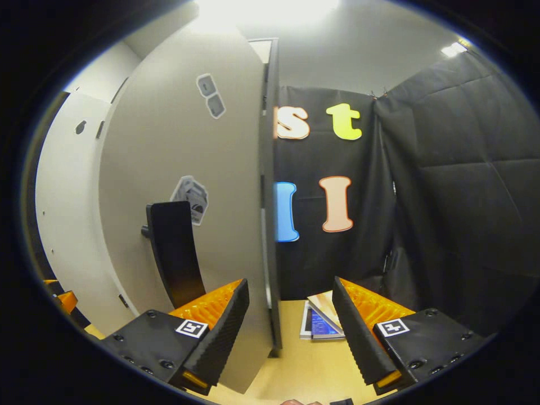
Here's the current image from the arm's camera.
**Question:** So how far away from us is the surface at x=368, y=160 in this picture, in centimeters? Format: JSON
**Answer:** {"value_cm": 80.2}

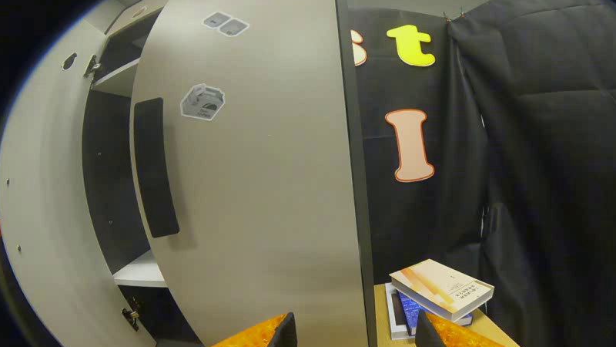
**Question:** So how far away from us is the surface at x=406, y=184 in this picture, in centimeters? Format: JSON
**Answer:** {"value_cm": 75.7}

